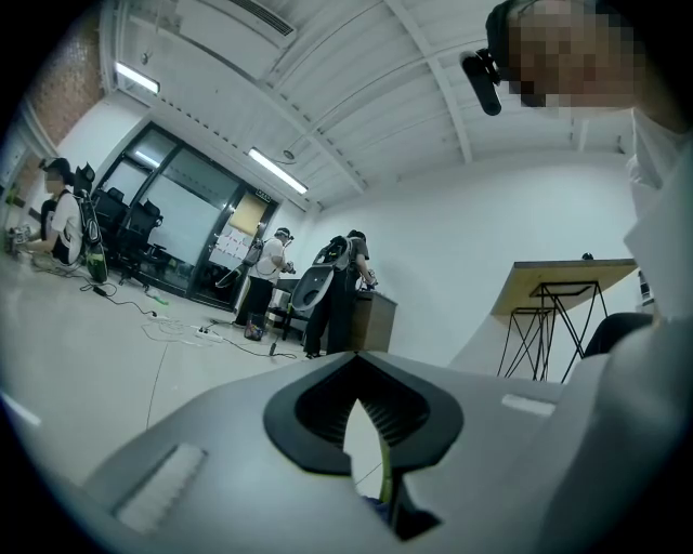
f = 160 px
how far away is the spot at pixel (379, 202) from the camera in this shot
In metres, please. Answer in a sentence.
Its depth is about 2.48 meters.
What's the camera's distance to the spot at pixel (484, 300)? In metres, please. Answer in a sentence.
It's roughly 1.18 meters from the lens.
I'd like the distance from the camera to the spot at pixel (403, 172). In metres, please. Tell me briefly.
Approximately 2.37 meters.
How much distance lies between the spot at pixel (253, 352) and the spot at pixel (474, 192), point to point? In metres, please. Tell me briefly.
Just about 2.78 meters.
